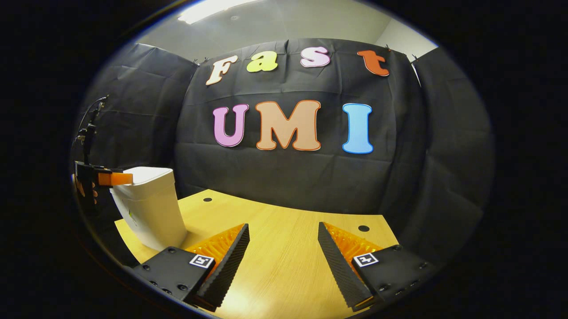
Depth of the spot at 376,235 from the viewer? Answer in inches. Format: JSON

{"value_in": 17.7}

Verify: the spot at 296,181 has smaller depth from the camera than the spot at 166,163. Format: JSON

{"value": true}

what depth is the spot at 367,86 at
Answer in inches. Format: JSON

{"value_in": 22.2}

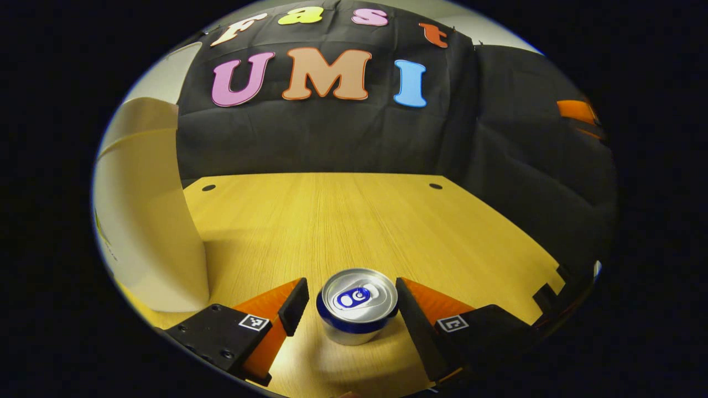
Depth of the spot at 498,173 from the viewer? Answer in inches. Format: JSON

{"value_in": 24.5}

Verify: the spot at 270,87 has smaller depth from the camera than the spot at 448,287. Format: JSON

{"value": false}

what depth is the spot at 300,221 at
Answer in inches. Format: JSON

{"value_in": 12.8}

